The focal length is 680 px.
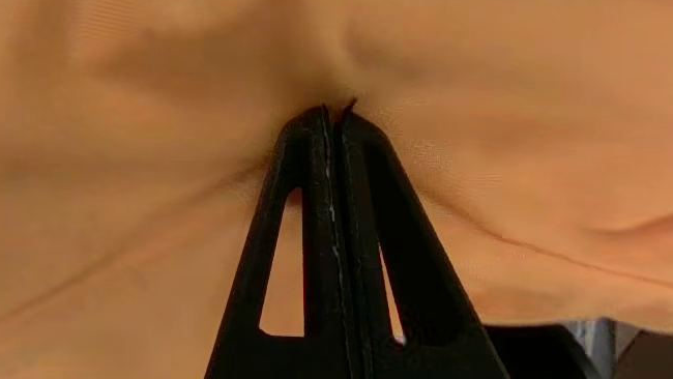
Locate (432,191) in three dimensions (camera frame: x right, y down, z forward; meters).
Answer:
(0.019, 0.000, 0.143)

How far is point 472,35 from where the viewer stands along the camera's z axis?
13.0 cm

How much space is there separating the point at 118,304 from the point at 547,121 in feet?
0.319

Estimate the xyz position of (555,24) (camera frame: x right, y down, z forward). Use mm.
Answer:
(42, -33, 135)

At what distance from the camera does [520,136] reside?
0.475 feet

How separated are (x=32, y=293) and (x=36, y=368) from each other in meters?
0.019

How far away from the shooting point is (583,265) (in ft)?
0.538

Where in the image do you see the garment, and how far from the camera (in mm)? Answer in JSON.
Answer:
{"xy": [21, 168], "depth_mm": 120}

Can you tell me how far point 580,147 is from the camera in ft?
0.492

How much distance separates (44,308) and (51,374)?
1.8 centimetres

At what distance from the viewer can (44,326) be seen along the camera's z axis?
0.135m

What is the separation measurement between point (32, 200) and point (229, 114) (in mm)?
42

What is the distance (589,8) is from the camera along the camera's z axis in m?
0.136

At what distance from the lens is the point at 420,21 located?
12.6 cm

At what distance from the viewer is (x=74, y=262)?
13.1 centimetres
